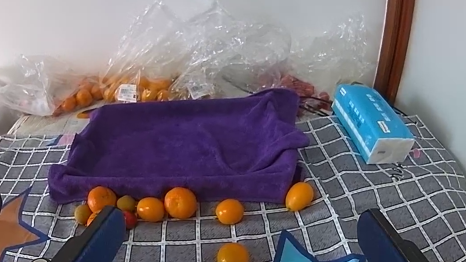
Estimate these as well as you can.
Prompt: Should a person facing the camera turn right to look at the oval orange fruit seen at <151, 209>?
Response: Yes

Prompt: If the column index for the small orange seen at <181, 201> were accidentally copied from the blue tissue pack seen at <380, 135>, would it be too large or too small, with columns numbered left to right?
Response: Too large

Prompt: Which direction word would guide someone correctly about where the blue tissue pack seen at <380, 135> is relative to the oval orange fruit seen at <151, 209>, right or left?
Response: Right

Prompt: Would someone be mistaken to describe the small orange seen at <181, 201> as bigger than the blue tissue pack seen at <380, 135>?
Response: Yes

